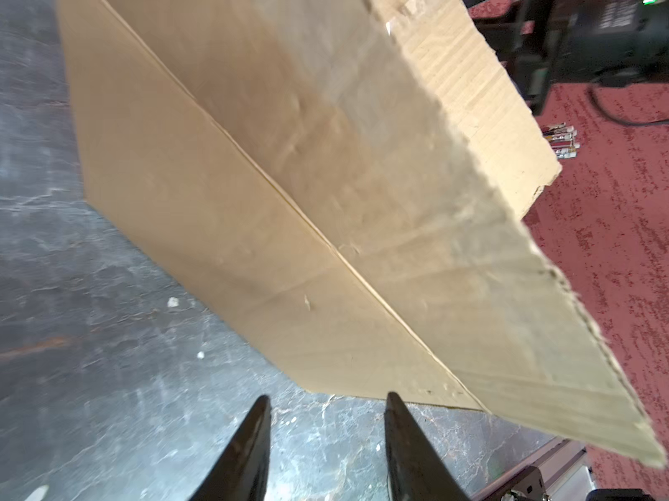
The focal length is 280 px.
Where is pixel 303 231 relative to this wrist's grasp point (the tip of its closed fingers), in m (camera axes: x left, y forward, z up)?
(0.007, 0.002, 0.056)

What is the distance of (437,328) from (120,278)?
215 millimetres

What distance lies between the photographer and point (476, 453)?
36.8 cm

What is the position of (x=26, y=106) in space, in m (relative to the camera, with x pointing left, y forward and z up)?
(0.220, 0.194, 0.096)

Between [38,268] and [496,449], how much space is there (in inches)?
20.80

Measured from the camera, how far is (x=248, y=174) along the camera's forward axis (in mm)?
91

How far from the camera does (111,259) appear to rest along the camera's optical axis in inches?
7.84

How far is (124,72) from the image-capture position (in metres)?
0.088

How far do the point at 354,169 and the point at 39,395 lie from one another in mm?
223

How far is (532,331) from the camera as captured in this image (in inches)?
2.95

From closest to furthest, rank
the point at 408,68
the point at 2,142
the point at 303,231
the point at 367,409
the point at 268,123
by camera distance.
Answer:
the point at 408,68 → the point at 268,123 → the point at 303,231 → the point at 2,142 → the point at 367,409

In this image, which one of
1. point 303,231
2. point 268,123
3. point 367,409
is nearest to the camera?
point 268,123

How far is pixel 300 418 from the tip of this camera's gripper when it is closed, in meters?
0.179

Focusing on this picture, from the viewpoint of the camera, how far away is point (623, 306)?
1.710 feet

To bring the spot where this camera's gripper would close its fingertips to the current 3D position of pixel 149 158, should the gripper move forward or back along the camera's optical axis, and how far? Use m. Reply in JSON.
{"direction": "forward", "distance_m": 0.021}

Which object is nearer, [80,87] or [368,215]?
[368,215]

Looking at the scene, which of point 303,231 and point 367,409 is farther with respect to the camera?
point 367,409

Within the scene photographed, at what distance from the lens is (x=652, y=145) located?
1.673ft

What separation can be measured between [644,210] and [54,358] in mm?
806

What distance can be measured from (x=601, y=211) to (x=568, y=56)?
0.496 meters

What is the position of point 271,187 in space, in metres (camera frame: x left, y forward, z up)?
(0.020, 0.089, 0.019)

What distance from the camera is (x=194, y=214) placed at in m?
0.128

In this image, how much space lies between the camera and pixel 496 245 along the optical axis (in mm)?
63

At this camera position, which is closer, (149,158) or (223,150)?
(223,150)

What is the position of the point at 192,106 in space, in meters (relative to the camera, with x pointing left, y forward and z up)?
(0.042, 0.083, 0.040)

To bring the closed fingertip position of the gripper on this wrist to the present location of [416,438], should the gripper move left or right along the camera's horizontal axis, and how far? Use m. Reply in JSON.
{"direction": "right", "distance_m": 0.024}

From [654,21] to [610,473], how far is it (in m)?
0.674
